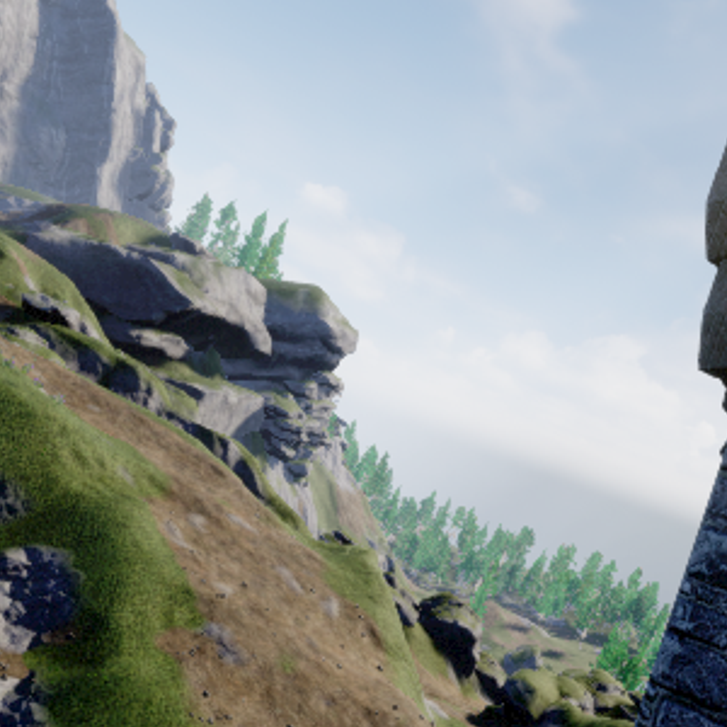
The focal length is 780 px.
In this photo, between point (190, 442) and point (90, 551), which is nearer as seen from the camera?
point (90, 551)

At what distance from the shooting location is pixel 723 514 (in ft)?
25.8

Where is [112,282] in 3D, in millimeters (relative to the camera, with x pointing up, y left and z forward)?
(7342, 22426, 80128)

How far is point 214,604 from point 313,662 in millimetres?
4691

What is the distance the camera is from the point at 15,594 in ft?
101

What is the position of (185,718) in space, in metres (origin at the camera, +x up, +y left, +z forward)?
(-11.43, 5.39, 26.03)

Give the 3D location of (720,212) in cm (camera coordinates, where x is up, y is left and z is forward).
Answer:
(177, -420, 851)

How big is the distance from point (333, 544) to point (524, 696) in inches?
588

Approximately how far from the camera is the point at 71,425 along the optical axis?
40270mm

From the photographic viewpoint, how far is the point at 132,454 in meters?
43.6

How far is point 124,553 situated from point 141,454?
449 inches

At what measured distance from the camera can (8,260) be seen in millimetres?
67711

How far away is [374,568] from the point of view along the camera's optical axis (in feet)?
146

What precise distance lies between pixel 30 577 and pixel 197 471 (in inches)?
628

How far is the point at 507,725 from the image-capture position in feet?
146

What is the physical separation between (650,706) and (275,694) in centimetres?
2363

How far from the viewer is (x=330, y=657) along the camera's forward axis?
33068mm

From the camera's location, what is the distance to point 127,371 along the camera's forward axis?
61.6 meters

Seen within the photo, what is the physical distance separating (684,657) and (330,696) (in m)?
24.6
